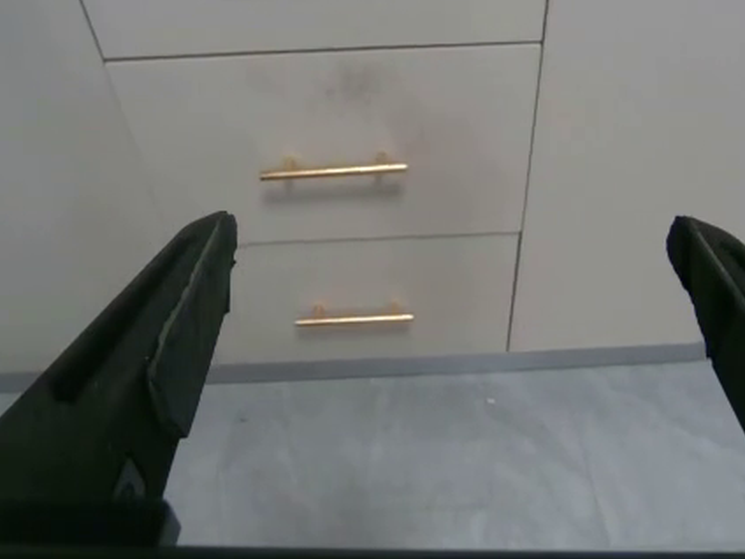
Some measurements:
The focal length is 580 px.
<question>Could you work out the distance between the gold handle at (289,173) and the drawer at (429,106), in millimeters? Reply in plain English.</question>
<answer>Close to 161 millimetres.</answer>
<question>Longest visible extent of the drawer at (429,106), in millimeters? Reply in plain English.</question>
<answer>It measures roughly 399 millimetres.</answer>
